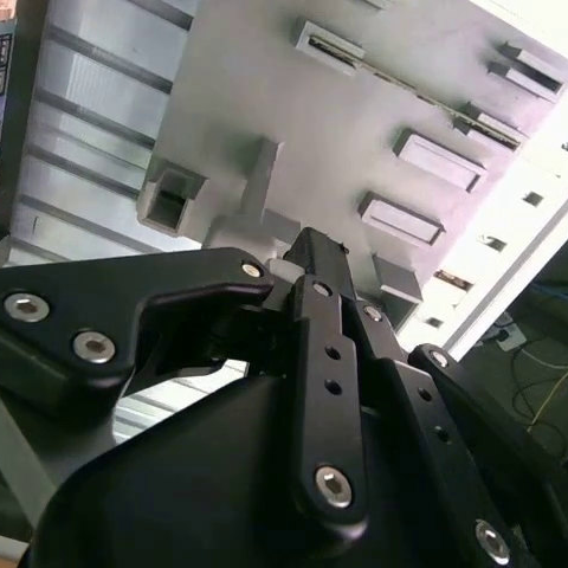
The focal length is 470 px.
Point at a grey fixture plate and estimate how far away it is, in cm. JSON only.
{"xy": [245, 88], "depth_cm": 28.6}
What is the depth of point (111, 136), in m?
0.31
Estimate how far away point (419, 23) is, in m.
0.26
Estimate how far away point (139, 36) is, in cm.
27.8
